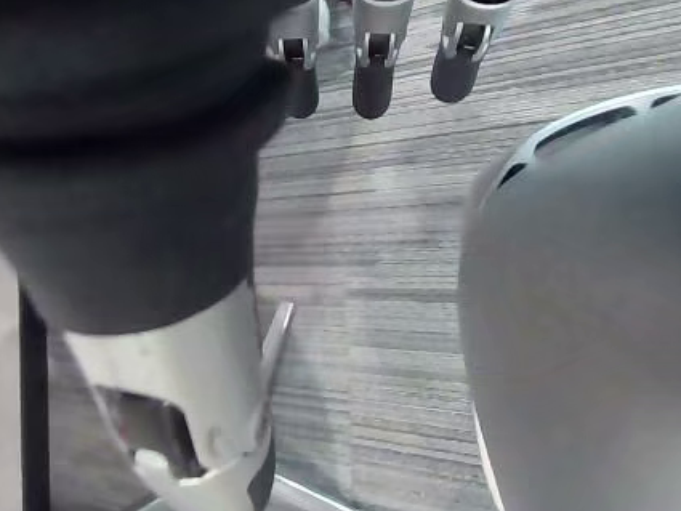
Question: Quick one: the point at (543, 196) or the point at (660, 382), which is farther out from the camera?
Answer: The point at (543, 196)

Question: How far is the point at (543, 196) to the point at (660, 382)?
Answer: Around 2.3 in

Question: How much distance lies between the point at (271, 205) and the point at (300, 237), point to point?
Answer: Around 2.7 in

